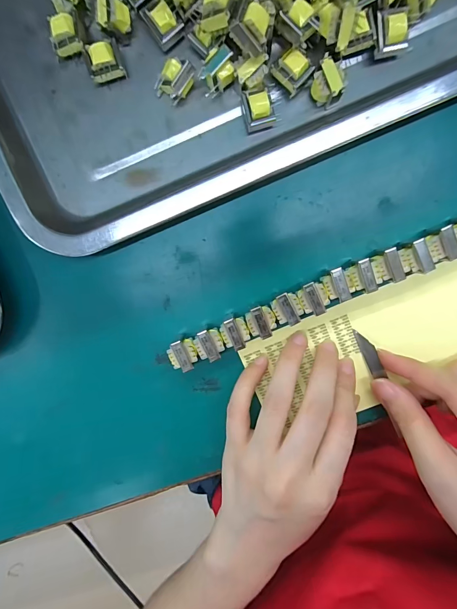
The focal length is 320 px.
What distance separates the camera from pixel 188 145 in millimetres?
201

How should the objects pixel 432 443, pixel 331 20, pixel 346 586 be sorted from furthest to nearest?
pixel 346 586 > pixel 432 443 > pixel 331 20

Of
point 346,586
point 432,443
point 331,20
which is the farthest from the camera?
point 346,586

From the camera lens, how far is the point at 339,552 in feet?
0.76

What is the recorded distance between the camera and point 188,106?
199mm

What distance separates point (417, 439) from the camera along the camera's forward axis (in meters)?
0.19

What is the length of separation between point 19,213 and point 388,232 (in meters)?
0.22

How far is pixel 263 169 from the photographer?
0.607 ft

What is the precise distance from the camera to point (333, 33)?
0.17 meters

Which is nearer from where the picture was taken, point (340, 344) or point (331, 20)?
point (331, 20)

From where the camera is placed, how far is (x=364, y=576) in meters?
0.21

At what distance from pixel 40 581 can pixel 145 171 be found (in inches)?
64.65

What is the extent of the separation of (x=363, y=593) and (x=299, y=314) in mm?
180

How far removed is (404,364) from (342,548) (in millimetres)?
144

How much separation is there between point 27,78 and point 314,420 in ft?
0.86

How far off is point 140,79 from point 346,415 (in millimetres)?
235

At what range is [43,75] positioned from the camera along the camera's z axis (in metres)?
0.20

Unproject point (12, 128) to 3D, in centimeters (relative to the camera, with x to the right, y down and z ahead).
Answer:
(-13.0, -10.6, 19.6)

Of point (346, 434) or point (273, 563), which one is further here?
point (273, 563)

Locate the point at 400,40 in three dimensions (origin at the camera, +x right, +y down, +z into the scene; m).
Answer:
(0.093, -0.144, 0.176)

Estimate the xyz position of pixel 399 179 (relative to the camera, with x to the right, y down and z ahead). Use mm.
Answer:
(106, -78, 201)

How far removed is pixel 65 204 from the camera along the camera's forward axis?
0.20 metres
